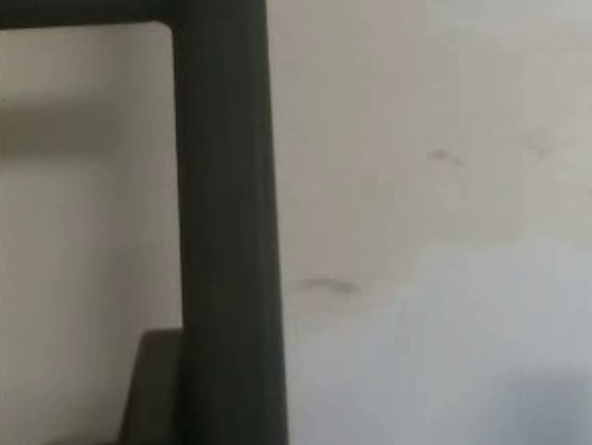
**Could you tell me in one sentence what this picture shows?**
A blurry close view of a dark frame-like structure with a thick upright bar, in front of a pale beige and whitish surface with a few faint dark smudges.

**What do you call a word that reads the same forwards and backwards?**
A palindrome

**If I'm looking through this camera, how far away is the point at column 37, row 320?**
0.248 metres

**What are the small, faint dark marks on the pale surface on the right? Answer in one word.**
Smudges

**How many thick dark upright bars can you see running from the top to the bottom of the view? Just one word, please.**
One

**Tell me the distance between the point at column 37, row 320 and the spot at column 223, row 170.**
0.096 metres

**The point at column 85, row 203 is further than the spot at column 223, row 170 by how much?**
0.085 metres

